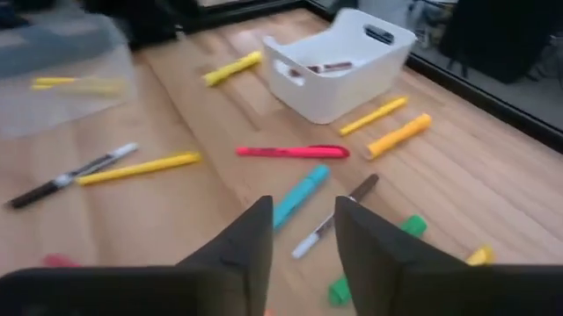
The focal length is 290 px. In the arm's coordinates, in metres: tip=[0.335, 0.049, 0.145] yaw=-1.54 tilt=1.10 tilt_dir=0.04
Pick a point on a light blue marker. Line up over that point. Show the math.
Light blue marker: at (294, 198)
Where the gripper would land: below the picture
Error right in the picture ~ 0.002 m
Error up in the picture ~ 0.108 m
Picture right, in the arm's axes = (cos(yaw), sin(yaw)) = (cos(-1.54), sin(-1.54)) = (0.031, -1.000)
Picture up, in the arm's axes = (-sin(yaw), cos(yaw)) = (1.000, 0.031)
Move = error right * picture right + error up * picture up = 0.002 * (0.031, -1.000) + 0.108 * (1.000, 0.031) = (0.108, 0.001) m
New position = tip + move = (0.335, 0.049) + (0.108, 0.001) = (0.443, 0.050) m
Distance to move = sqrt(0.108**2 + 0.001**2) = 0.108 m
Lined up before moving (within 0.02 m)? 0.108 >= 0.02, so no
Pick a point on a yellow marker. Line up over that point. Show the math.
Yellow marker: at (399, 102)
Where the gripper would land: below the picture
Error right in the picture ~ 0.163 m
Error up in the picture ~ 0.286 m
Picture right, in the arm's axes = (cos(yaw), sin(yaw)) = (cos(-1.54), sin(-1.54)) = (0.031, -1.000)
Picture up, in the arm's axes = (-sin(yaw), cos(yaw)) = (1.000, 0.031)
Move = error right * picture right + error up * picture up = 0.163 * (0.031, -1.000) + 0.286 * (1.000, 0.031) = (0.291, -0.154) m
New position = tip + move = (0.335, 0.049) + (0.291, -0.154) = (0.626, -0.105) m
Distance to move = sqrt(0.291**2 + (-0.154)**2) = 0.329 m
Lined up before moving (within 0.02 m)? 0.329 >= 0.02, so no
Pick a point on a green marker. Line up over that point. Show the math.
Green marker: at (413, 225)
Where the gripper would land: below the picture
Error right in the picture ~ 0.116 m
Error up in the picture ~ 0.078 m
Picture right, in the arm's axes = (cos(yaw), sin(yaw)) = (cos(-1.54), sin(-1.54)) = (0.031, -1.000)
Picture up, in the arm's axes = (-sin(yaw), cos(yaw)) = (1.000, 0.031)
Move = error right * picture right + error up * picture up = 0.116 * (0.031, -1.000) + 0.078 * (1.000, 0.031) = (0.082, -0.114) m
New position = tip + move = (0.335, 0.049) + (0.082, -0.114) = (0.417, -0.065) m
Distance to move = sqrt(0.082**2 + (-0.114)**2) = 0.140 m
Lined up before moving (within 0.02 m)? 0.140 >= 0.02, so no
